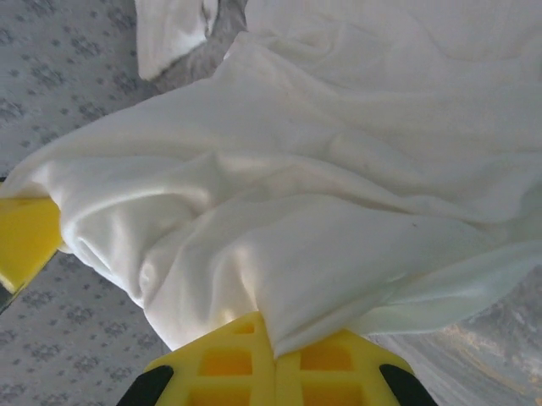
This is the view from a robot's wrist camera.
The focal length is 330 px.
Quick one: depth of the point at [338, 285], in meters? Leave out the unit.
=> 0.083
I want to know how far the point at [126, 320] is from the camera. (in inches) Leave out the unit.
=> 28.7
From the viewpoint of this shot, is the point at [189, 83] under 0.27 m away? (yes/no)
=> no
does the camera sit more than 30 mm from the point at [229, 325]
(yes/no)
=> yes
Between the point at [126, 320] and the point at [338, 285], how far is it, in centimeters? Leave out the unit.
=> 77.0
